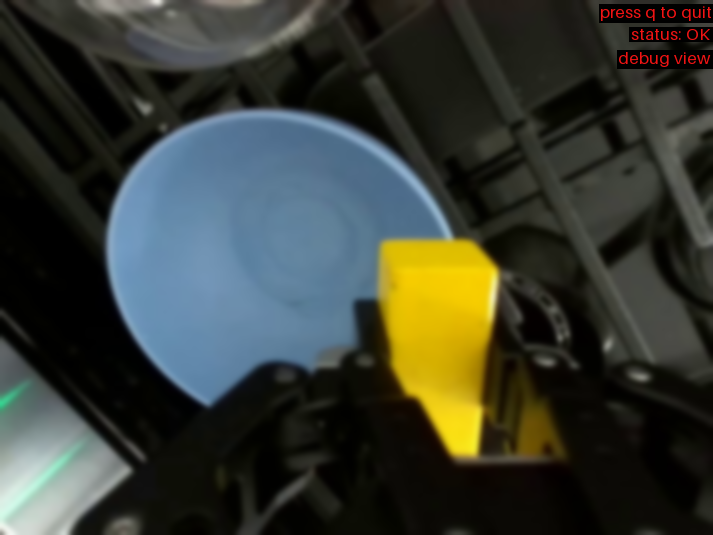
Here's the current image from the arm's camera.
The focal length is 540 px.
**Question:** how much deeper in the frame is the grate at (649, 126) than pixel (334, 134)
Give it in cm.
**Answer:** ~3.5cm

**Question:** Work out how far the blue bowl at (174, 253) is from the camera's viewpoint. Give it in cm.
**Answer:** ~29.0cm

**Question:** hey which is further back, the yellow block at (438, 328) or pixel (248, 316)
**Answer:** Pixel (248, 316)

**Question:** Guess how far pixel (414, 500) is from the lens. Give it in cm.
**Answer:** ~7.6cm

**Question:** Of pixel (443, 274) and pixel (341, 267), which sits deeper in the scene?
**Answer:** Pixel (341, 267)

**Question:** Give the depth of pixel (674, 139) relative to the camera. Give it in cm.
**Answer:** ~25.9cm

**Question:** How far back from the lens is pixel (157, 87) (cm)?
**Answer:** ~28.7cm

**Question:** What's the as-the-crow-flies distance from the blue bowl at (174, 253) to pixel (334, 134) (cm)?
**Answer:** ~12.2cm

